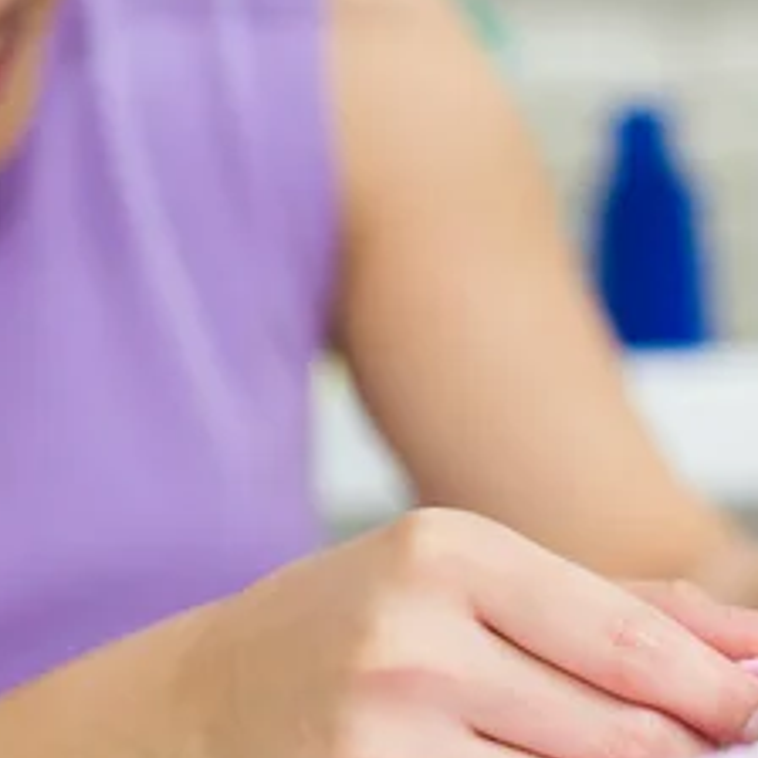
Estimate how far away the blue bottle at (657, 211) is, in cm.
128.1
